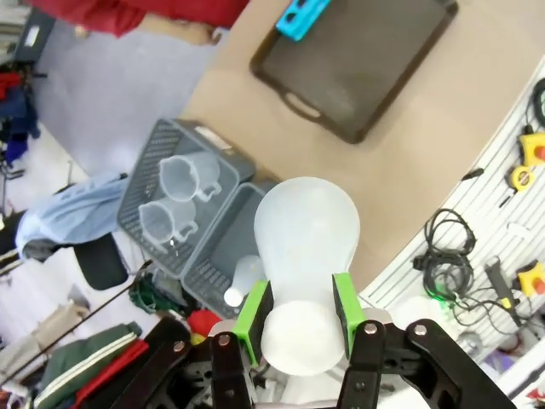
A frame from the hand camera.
Seen from the camera, which is farther off, the surface at (x=38, y=270) or the flask at (x=306, y=234)?
1. the flask at (x=306, y=234)
2. the surface at (x=38, y=270)
-> 2. the surface at (x=38, y=270)
distance from camera to the surface at (x=380, y=23)?
1. 24 centimetres
2. 52 centimetres
-> 2. 52 centimetres
between the surface at (x=205, y=333) and the surface at (x=441, y=55) which is further from camera
1. the surface at (x=441, y=55)
2. the surface at (x=205, y=333)
-> 2. the surface at (x=205, y=333)
Estimate how far from the lens the surface at (x=310, y=61) is.
1. 116 centimetres
2. 59 centimetres
3. 228 centimetres
-> 2. 59 centimetres
How far is the flask at (x=306, y=234) located from the surface at (x=143, y=129)?
1. 303 centimetres
2. 484 centimetres
3. 119 centimetres
4. 190 centimetres
-> 4. 190 centimetres
